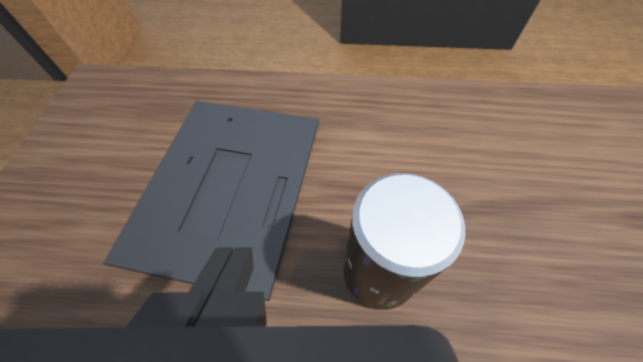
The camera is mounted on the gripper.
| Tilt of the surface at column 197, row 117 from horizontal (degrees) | 0 |
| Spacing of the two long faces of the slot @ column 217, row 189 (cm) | 4.2 |
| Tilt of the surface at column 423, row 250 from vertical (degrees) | 90 |
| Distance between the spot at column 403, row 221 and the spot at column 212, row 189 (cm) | 22.0 |
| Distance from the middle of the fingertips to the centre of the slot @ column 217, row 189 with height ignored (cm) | 13.7 |
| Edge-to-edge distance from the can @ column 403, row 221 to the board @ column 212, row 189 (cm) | 5.9 |
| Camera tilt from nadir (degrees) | 31 |
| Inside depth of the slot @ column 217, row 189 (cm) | 0.4 |
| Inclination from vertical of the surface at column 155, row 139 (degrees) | 90 |
